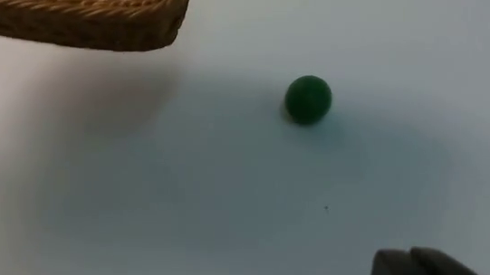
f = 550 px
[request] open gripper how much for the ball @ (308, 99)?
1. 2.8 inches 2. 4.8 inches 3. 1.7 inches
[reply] 3.
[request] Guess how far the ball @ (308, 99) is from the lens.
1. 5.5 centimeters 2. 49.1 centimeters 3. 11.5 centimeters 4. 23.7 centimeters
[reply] 2.
